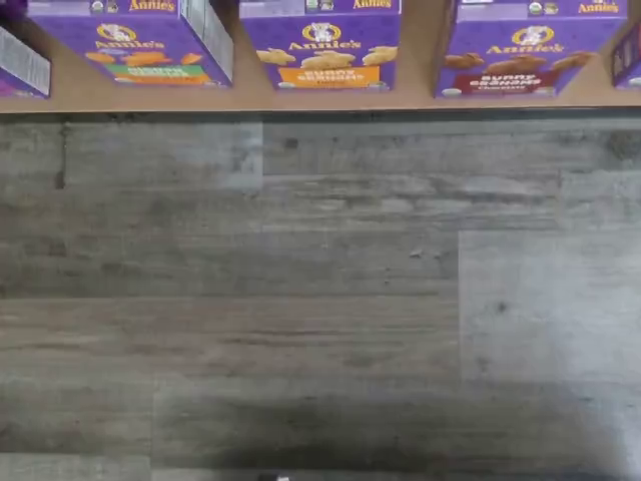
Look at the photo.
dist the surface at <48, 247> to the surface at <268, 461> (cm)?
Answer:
Just about 39.6 cm.
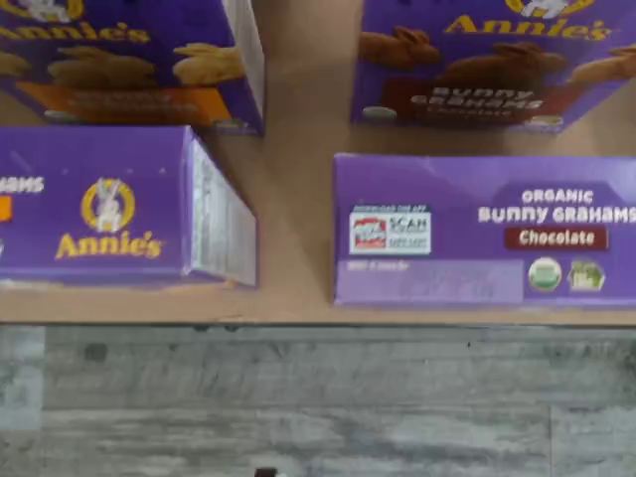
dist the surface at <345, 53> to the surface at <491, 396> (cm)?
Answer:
Just about 26.5 cm.
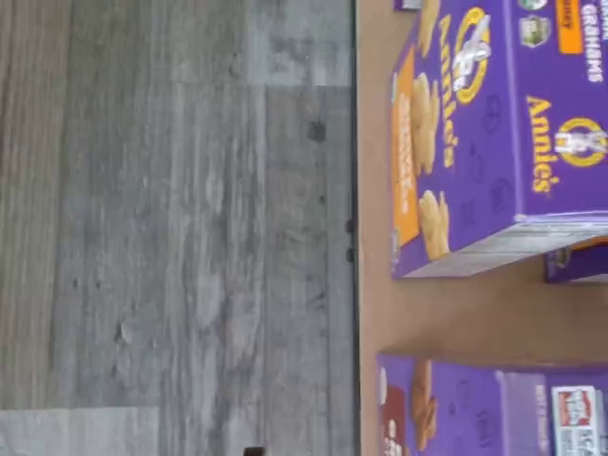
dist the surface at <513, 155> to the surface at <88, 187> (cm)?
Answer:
Just about 34.7 cm.
